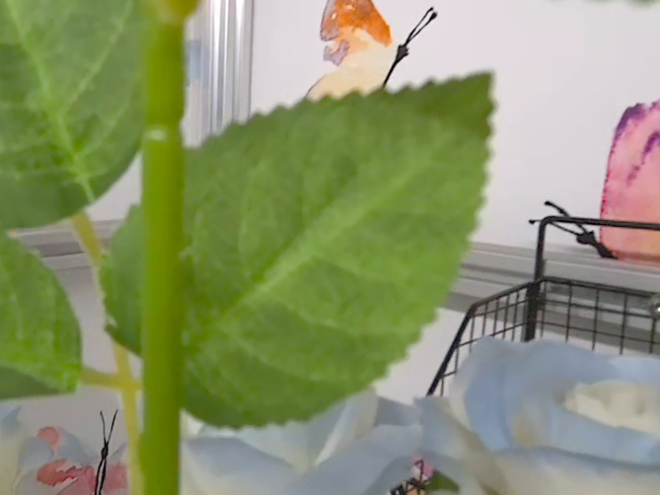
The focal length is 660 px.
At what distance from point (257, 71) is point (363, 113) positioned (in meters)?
0.53

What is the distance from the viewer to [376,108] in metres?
0.08

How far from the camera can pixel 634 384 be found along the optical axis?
0.578 feet

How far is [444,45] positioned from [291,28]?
0.13m

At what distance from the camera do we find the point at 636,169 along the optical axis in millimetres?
443

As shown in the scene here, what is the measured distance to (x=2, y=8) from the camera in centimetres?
7.0

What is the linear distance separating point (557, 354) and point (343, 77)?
0.39 meters

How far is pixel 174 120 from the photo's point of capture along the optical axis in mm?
71

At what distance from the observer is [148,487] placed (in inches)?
2.86

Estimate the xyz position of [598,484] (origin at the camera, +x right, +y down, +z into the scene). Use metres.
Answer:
(0.050, 0.044, 0.149)

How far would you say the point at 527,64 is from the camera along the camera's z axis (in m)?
0.47

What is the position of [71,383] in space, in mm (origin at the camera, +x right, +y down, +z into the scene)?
(-33, 16, 80)

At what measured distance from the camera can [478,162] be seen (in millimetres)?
83

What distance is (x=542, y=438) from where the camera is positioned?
16.2 cm

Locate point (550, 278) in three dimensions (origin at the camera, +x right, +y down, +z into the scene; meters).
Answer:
(0.120, 0.018, 0.435)

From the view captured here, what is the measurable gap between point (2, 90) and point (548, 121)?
1.418 feet
